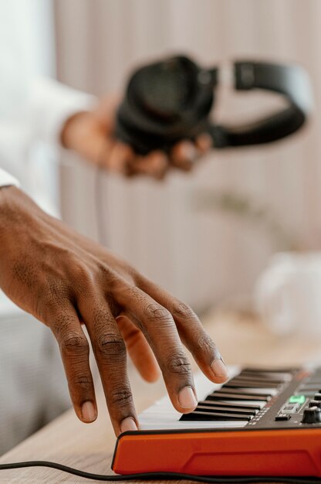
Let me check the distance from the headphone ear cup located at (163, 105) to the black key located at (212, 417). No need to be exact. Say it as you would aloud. forty-four centimetres
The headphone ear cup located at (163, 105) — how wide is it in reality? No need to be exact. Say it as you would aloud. nine centimetres
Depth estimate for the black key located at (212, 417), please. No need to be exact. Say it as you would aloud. sixty-six centimetres
